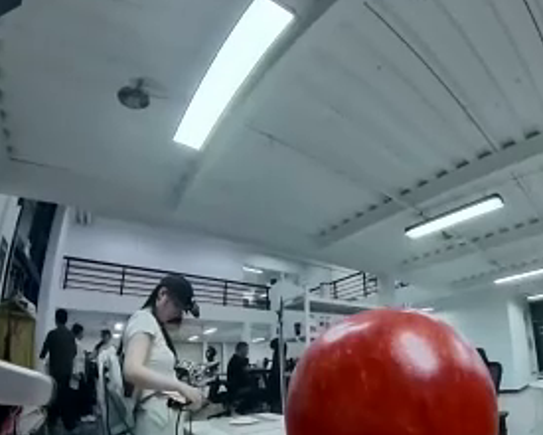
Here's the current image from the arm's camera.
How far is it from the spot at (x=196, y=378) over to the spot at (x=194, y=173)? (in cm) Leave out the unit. 184
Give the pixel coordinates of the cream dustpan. not found
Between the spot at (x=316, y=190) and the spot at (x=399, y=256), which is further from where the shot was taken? spot at (x=399, y=256)
